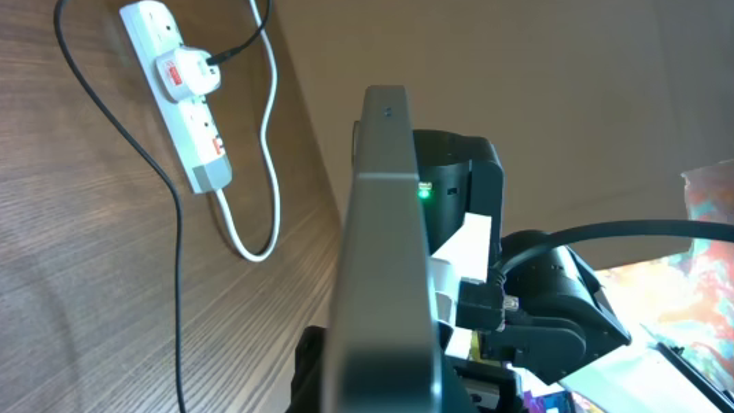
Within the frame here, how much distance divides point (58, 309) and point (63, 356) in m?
0.03

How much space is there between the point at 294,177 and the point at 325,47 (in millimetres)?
270

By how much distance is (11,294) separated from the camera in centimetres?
29.4

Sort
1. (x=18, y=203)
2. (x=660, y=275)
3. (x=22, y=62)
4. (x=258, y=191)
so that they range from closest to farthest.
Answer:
(x=18, y=203) → (x=22, y=62) → (x=258, y=191) → (x=660, y=275)

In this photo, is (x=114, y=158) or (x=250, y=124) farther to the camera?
(x=250, y=124)

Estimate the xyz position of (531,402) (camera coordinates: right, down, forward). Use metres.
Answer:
(0.870, 1.034, 2.330)

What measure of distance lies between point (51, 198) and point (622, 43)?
2.721 ft

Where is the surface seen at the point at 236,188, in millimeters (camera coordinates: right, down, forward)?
(-166, -23, 575)

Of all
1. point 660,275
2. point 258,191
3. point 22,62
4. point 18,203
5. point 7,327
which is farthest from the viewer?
point 660,275

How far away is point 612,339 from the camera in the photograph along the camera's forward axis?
244mm

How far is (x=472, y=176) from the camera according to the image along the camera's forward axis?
0.726 ft

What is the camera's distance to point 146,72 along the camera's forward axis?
0.45 metres

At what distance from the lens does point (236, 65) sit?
641 millimetres

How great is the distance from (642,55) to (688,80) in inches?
3.54

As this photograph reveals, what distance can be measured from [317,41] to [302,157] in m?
0.23

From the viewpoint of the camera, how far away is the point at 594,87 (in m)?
0.77

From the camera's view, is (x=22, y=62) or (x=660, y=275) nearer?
(x=22, y=62)

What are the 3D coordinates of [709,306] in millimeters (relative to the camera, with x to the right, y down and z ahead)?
(1873, 547, 2351)

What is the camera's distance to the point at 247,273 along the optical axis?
556 millimetres

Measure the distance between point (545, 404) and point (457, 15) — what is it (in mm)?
2217

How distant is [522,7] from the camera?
747 mm

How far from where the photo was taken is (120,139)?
40.7cm

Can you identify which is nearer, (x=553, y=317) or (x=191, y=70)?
(x=553, y=317)
